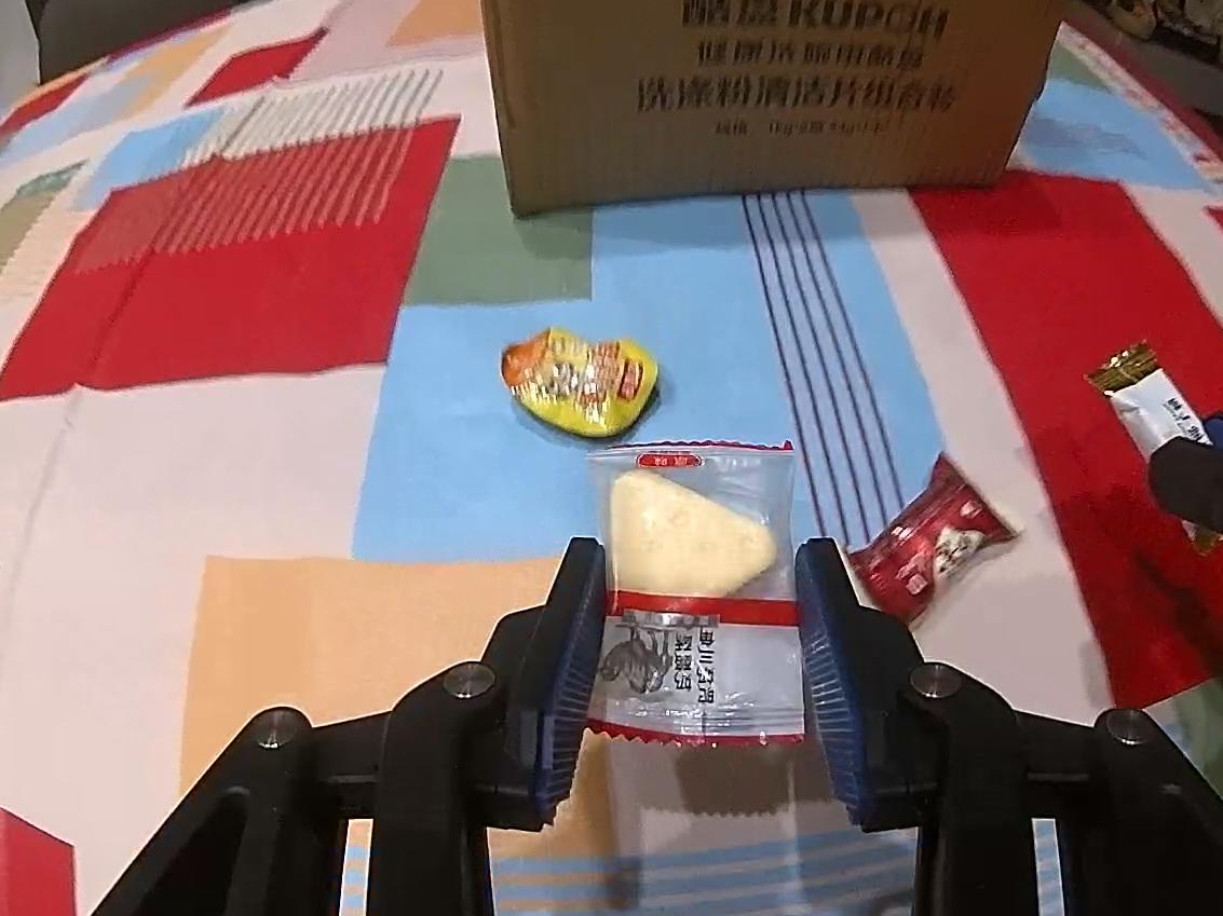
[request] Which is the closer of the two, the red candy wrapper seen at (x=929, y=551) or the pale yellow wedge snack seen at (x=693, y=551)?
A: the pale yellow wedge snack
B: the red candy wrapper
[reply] A
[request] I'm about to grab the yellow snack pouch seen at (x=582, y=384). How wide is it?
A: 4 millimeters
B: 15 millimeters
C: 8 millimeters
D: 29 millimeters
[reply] D
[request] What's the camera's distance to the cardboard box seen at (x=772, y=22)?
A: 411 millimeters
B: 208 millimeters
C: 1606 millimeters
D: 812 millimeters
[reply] B
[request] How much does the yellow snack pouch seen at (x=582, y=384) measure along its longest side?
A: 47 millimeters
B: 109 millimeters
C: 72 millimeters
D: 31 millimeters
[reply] A
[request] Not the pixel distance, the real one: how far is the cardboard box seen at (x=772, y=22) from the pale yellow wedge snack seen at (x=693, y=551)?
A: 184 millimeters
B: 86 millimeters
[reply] A
